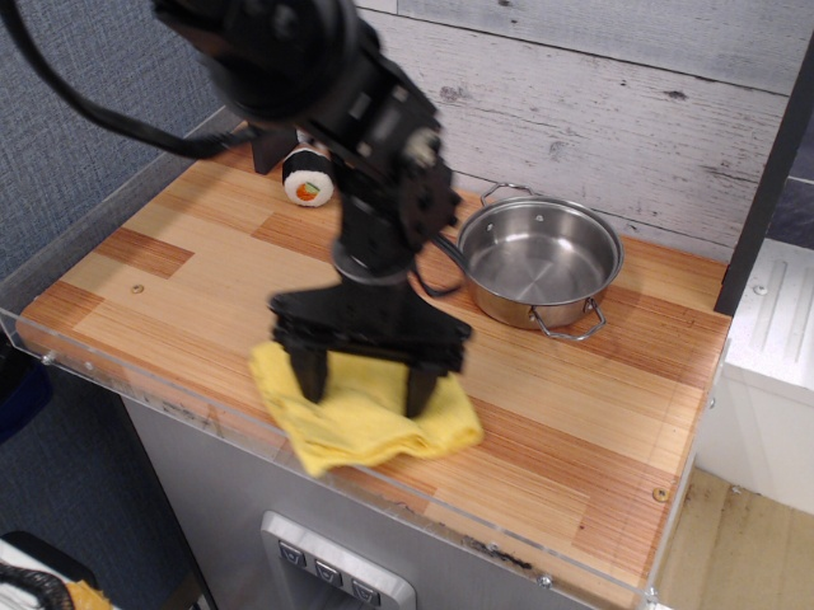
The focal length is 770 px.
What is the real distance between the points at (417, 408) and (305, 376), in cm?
6.2
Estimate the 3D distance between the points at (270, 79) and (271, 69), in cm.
0.9
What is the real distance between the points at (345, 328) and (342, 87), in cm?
17.3
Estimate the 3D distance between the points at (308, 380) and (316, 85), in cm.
21.7
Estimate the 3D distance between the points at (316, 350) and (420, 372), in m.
0.054
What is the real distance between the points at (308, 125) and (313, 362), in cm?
17.6
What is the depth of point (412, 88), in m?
0.267
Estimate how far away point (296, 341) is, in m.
0.390
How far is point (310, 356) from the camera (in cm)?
39.4
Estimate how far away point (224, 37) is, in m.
0.191
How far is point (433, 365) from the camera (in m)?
0.386
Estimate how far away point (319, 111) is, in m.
0.225
